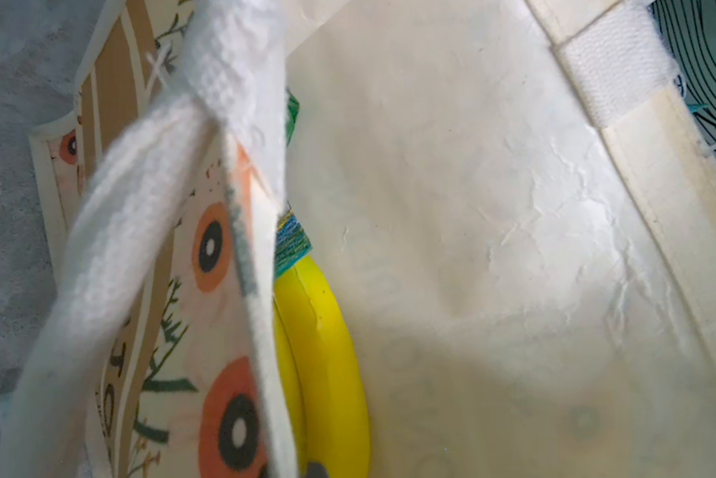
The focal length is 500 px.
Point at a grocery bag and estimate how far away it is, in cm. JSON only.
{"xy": [625, 468], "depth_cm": 22.7}
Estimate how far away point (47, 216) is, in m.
0.328
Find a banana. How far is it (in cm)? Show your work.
Position in the image: (313, 326)
Opposite edges: (299, 396), (362, 385)
Size in the image = √((362 − 299)² + (396 − 385)²) = 64 px
Physical size ≈ 4.0 cm
Depth = focal length × physical size ÷ size in the image = 500 × 4.0 ÷ 64 = 31.2 cm
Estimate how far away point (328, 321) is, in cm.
30.4
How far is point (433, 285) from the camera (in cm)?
29.0
